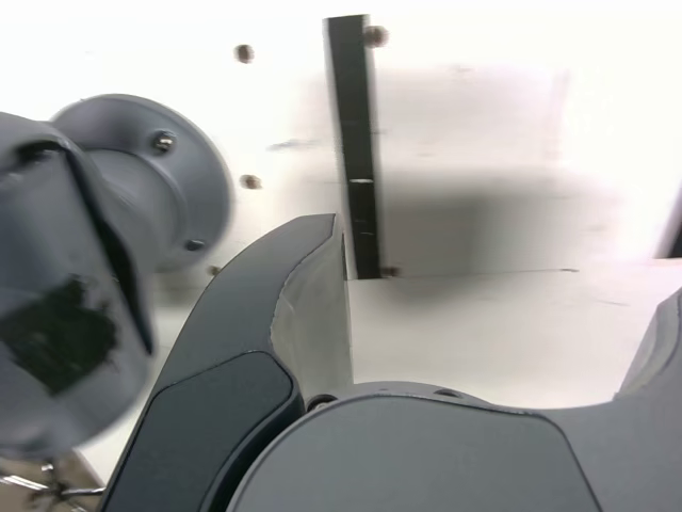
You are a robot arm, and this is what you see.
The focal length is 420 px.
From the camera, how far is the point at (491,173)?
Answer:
about 22.7 cm
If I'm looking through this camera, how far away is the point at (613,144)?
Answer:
about 21.6 cm
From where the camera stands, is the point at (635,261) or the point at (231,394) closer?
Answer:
the point at (231,394)
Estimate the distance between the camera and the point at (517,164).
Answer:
about 22.4 cm
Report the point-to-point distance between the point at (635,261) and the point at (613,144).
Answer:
about 8.3 cm
